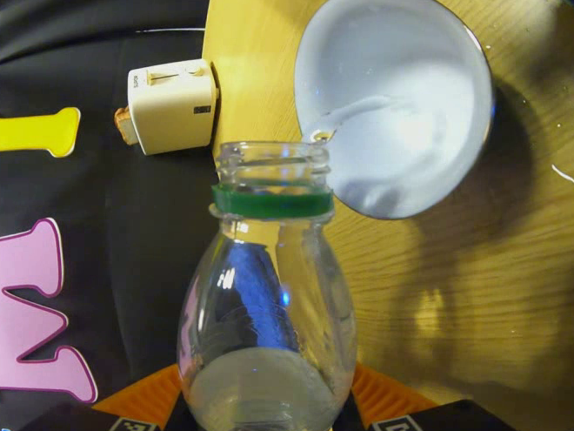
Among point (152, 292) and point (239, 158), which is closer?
point (239, 158)

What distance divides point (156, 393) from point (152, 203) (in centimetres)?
46.1

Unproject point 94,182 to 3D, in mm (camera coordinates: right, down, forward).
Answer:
(-363, -78, 435)

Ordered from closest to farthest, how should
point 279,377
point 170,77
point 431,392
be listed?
point 279,377
point 431,392
point 170,77

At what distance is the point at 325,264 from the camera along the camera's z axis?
8.1cm

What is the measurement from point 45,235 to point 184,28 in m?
0.601

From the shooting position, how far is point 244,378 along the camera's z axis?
0.232ft

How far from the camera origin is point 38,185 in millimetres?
378

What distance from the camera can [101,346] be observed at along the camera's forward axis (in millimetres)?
289

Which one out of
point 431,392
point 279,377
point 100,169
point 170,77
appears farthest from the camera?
point 100,169

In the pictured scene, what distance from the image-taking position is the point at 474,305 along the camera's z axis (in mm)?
101

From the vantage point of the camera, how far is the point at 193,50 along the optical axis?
514mm

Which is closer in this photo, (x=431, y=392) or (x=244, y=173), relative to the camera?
(x=244, y=173)

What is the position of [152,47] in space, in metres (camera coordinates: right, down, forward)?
(-0.290, -0.440, 0.467)

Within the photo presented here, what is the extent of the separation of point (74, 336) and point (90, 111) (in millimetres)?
470

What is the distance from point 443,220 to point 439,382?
0.106 m

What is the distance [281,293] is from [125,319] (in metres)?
0.369

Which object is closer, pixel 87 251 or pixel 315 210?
pixel 315 210

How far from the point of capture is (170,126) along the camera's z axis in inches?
15.30

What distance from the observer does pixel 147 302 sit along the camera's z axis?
1.164 feet

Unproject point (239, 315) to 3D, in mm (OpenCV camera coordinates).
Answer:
(-13, 32, 73)

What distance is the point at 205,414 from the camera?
0.228 feet

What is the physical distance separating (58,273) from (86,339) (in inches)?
4.73
